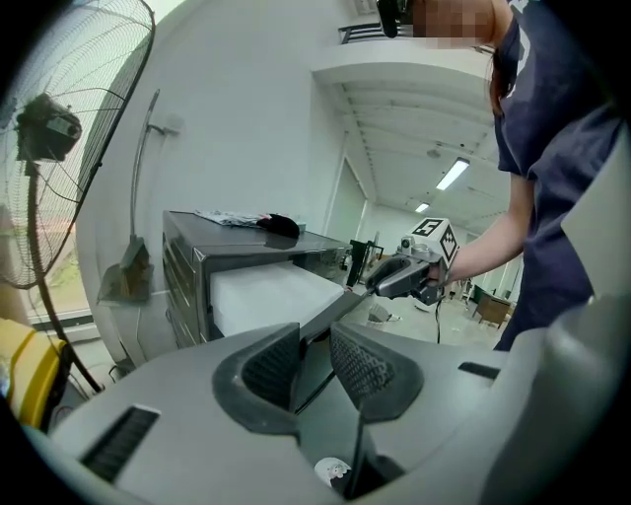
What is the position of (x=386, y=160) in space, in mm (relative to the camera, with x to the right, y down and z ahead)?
(1745, -2121, 3026)

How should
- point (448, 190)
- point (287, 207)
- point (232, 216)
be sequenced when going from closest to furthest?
point (232, 216), point (287, 207), point (448, 190)

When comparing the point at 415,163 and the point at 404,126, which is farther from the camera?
the point at 415,163

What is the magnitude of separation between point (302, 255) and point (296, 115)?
1.477 metres

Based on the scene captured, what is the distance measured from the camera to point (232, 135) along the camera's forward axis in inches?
28.45

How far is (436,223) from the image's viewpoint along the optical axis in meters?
0.239

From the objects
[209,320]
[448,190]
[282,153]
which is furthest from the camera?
[448,190]

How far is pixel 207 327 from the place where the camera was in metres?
0.174

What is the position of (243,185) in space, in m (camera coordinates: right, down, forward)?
(-0.488, -0.443, 0.937)

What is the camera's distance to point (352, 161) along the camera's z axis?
2833 mm

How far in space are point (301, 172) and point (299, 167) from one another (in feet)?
0.224

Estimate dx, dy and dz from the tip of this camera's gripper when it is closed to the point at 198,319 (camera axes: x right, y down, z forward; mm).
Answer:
(-183, 53, 73)

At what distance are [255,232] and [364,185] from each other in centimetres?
462.2

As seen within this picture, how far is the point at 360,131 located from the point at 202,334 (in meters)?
3.334

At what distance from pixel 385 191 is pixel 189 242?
20.385ft

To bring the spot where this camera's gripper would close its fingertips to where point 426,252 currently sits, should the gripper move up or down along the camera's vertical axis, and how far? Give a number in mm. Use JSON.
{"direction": "up", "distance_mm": 49}

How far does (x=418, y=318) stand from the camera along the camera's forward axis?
2.588 m

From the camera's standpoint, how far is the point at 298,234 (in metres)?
0.493

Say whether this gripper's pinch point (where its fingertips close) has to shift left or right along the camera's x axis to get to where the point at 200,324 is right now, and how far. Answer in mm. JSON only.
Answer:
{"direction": "left", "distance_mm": 179}

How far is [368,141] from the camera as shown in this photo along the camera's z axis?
8.363 ft

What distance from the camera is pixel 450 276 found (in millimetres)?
219

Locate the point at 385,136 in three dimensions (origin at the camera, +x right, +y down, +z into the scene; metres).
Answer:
(1.321, -2.087, 2.212)

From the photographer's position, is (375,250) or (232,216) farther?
(375,250)

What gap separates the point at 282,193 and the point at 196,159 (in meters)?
0.807

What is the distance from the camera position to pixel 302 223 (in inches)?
26.85

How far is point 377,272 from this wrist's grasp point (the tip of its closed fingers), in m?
0.178

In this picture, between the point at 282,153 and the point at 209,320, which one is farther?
the point at 282,153
